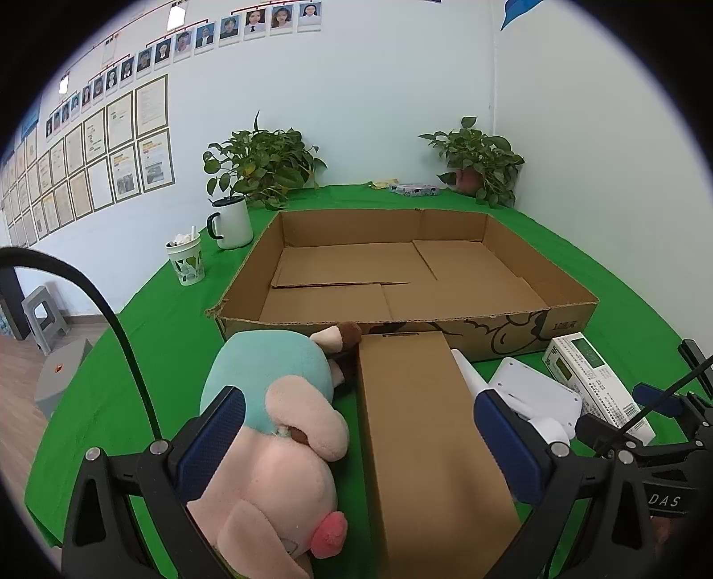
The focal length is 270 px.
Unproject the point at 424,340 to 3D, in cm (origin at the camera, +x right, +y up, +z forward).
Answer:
(5.7, -2.8, 23.3)

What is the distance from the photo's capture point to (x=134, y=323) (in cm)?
34.1

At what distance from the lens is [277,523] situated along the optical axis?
0.300 feet

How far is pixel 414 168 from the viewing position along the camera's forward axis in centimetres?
118.3

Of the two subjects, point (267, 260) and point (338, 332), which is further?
point (267, 260)

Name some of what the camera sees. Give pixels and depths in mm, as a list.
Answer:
- closed brown carton (423, 426): 167 mm
- small packet (414, 189): 997 mm
- white mug (229, 222): 533 mm
- plush toy (276, 426): 134 mm
- patterned cup (187, 260): 414 mm

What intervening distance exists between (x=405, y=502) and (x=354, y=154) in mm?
1300

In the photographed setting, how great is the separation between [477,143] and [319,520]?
1276 mm

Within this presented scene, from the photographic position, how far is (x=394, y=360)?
215 mm

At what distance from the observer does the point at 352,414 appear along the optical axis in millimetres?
237

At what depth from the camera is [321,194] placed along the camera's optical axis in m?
1.02

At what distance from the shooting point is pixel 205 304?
383mm

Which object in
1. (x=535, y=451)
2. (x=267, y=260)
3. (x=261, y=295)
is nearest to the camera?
(x=535, y=451)

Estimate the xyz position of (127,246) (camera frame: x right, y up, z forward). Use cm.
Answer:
(-142.0, 37.9, 120.1)

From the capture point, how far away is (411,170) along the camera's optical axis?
119.0 cm

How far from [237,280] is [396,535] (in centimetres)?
27.9

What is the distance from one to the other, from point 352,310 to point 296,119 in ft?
3.63

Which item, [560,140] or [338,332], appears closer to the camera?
[338,332]
